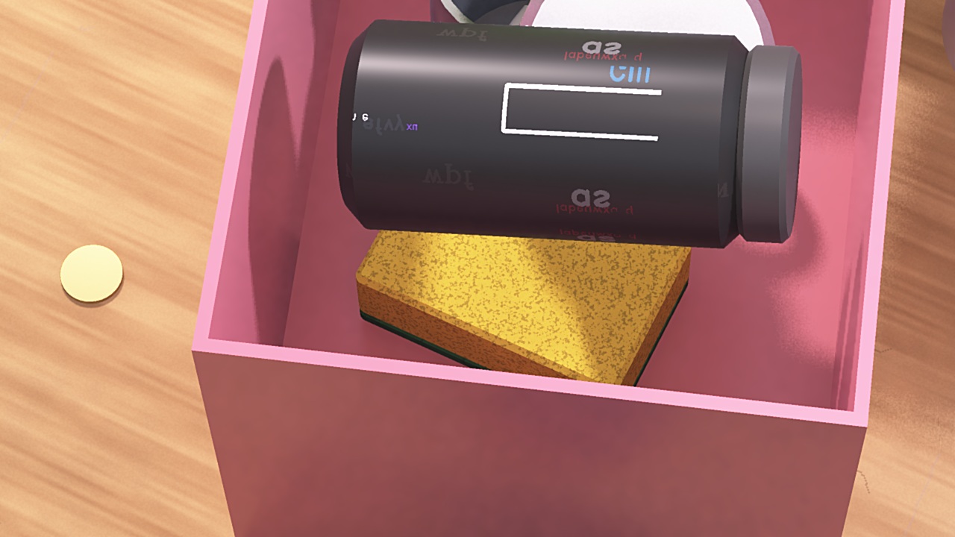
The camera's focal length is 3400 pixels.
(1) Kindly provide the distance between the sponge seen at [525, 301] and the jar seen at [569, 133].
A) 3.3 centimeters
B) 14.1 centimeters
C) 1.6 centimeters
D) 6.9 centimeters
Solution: B
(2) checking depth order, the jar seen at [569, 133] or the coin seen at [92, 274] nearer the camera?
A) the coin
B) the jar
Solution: B
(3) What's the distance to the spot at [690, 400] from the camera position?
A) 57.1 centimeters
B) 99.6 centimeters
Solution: B
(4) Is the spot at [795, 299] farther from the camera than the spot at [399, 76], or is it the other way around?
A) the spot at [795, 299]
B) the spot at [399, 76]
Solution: A
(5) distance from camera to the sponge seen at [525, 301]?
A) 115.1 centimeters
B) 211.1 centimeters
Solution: A
